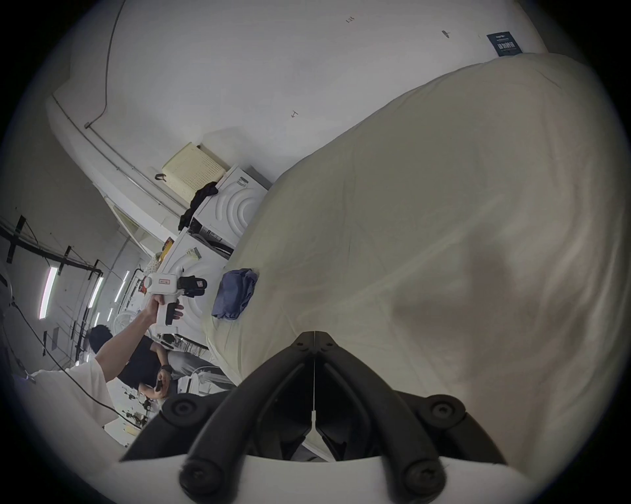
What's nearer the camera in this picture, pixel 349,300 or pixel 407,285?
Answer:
Pixel 407,285
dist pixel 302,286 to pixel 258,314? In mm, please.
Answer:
Roughly 145 mm
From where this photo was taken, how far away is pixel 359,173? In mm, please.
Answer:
Roughly 422 mm
